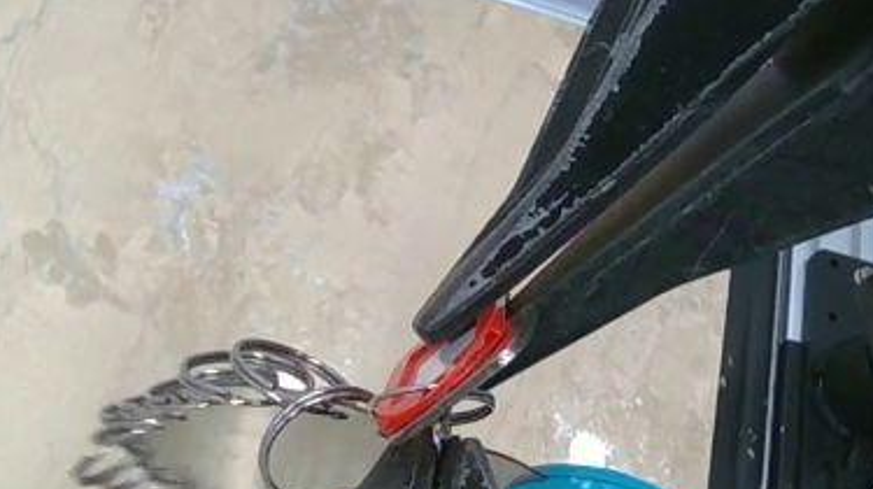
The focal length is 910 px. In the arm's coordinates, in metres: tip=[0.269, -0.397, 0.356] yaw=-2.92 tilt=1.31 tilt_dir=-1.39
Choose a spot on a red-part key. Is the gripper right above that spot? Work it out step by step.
Red-part key: at (436, 376)
Spot straight below the gripper: (439, 450)
Error right in the image: about -0.002 m
Error up in the image: about 0.008 m
Image right, in the arm's axes = (cos(yaw), sin(yaw)) = (cos(-2.92), sin(-2.92)) = (-0.976, -0.220)
Image up, in the arm's axes = (-sin(yaw), cos(yaw)) = (0.220, -0.976)
Move = error right * image right + error up * image up = -0.002 * (-0.976, -0.220) + 0.008 * (0.220, -0.976) = (0.004, -0.007) m
Target = tip + move = (0.269, -0.397) + (0.004, -0.007) = (0.273, -0.404) m
Distance to move = sqrt(0.004^2 + (-0.007)^2) = 0.008 m
Lined up (within 0.02 m)? 0.008 < 0.02, so yes
